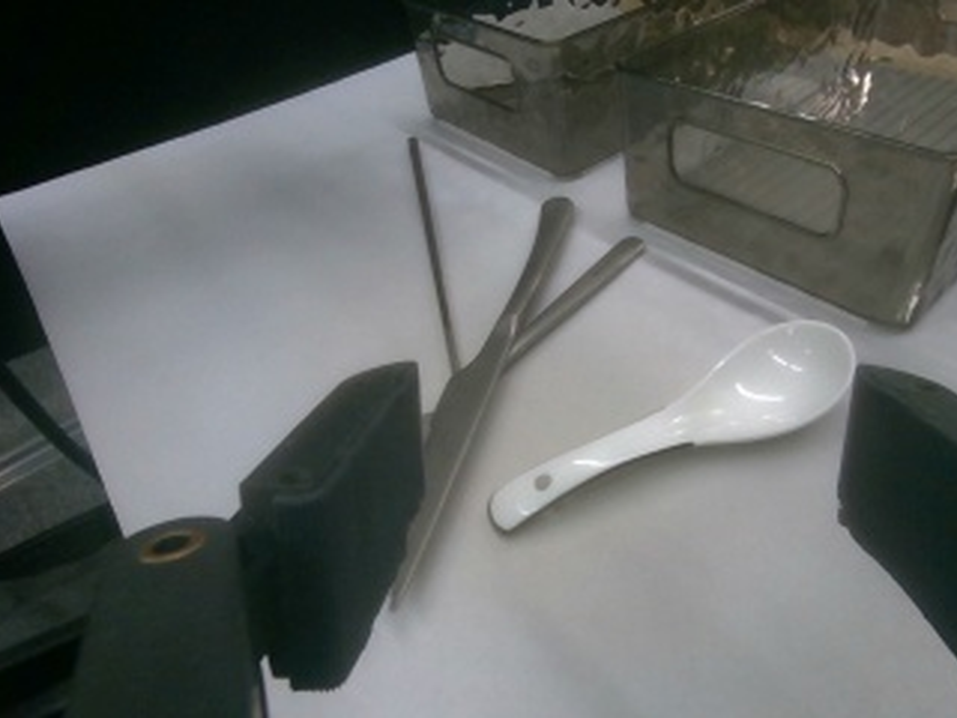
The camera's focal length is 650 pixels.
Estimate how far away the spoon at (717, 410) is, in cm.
22.4
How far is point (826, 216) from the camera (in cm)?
25.7
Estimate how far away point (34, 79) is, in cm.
100.6
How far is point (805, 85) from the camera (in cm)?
40.7
